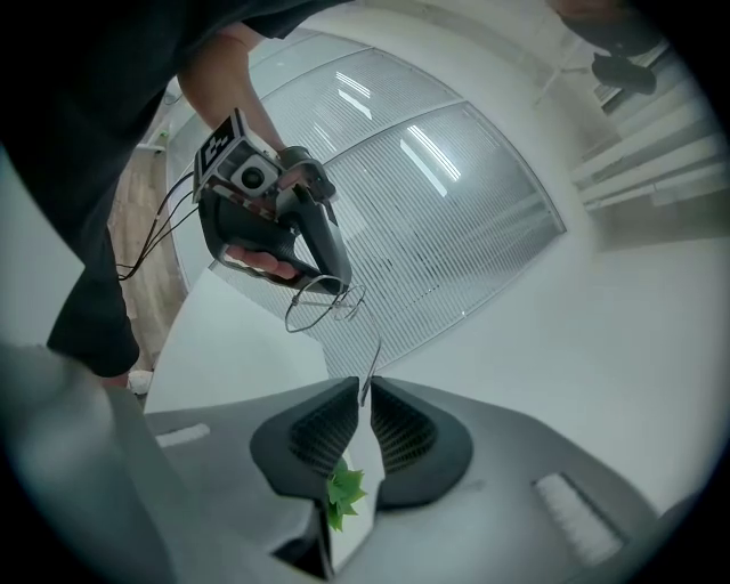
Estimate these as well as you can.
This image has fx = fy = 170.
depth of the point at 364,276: 76.9 cm
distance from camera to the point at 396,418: 7.5 cm
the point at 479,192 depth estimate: 69.7 cm
